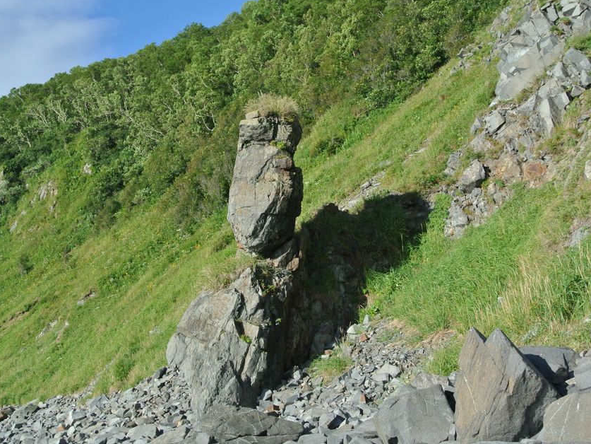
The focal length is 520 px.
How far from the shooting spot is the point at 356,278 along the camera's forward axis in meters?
11.7

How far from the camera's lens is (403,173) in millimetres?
14710

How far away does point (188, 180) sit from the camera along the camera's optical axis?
25987 mm

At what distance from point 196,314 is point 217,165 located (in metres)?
15.4

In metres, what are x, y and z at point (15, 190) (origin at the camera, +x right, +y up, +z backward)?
(-23.14, 2.59, -42.10)

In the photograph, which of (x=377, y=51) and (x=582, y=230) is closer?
(x=582, y=230)

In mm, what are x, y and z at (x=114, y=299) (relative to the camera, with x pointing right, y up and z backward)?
(-7433, -3178, -21080)

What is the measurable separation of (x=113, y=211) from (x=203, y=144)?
7.79 m

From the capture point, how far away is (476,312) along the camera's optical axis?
321 inches

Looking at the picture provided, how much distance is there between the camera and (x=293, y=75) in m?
30.0

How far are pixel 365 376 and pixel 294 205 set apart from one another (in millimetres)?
4036

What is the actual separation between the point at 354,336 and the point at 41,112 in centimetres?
5207

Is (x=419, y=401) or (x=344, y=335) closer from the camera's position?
(x=419, y=401)

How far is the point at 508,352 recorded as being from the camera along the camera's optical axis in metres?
4.99

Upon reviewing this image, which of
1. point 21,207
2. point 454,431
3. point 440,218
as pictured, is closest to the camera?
point 454,431

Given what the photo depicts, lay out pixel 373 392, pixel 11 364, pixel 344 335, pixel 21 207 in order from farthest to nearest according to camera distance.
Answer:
pixel 21 207 > pixel 11 364 > pixel 344 335 > pixel 373 392

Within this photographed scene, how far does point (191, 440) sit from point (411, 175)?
372 inches

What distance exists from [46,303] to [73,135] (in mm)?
26553

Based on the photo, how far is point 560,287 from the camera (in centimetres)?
720

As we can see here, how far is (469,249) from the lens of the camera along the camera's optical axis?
1023cm

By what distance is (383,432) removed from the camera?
567cm

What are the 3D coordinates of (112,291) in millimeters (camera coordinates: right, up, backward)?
(-7896, -3002, -22132)

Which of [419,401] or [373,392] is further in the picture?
[373,392]
